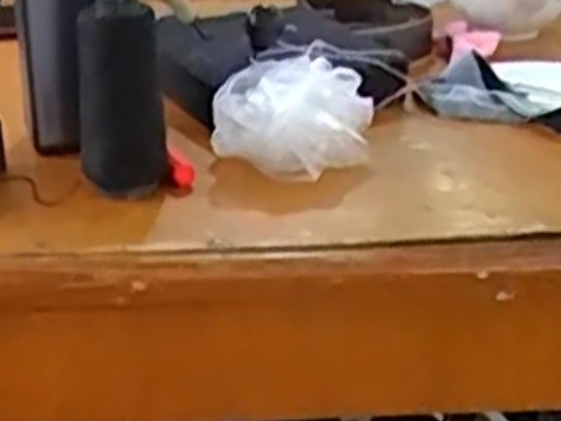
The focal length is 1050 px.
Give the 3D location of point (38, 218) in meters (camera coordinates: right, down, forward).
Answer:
(-0.130, 0.004, 0.564)

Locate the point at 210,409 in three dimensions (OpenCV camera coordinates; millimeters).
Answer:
(-39, 110, 580)

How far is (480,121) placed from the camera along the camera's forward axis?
27.90 inches

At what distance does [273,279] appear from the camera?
542mm

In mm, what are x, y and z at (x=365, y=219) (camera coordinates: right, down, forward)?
(46, 5, 576)

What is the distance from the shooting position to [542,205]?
59.7 cm

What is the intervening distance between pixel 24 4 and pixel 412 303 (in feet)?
0.933

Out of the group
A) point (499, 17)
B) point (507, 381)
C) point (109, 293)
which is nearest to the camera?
point (109, 293)

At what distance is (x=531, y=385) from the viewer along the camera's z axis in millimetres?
594

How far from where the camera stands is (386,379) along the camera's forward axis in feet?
1.882

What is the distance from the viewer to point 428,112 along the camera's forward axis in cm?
72.7

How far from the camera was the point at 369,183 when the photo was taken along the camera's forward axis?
2.062 feet

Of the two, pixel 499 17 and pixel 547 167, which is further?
pixel 499 17

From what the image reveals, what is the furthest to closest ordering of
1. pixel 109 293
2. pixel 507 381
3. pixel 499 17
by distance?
1. pixel 499 17
2. pixel 507 381
3. pixel 109 293

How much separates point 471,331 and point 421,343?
0.028 meters

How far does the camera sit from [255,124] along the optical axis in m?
0.607

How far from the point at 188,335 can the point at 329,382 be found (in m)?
0.081

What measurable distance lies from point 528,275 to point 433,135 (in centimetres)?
17.3

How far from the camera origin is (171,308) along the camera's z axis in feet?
1.790

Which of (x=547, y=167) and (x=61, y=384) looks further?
(x=547, y=167)

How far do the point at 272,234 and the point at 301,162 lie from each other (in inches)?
2.30

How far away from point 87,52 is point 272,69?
0.121m

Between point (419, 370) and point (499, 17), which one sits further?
point (499, 17)
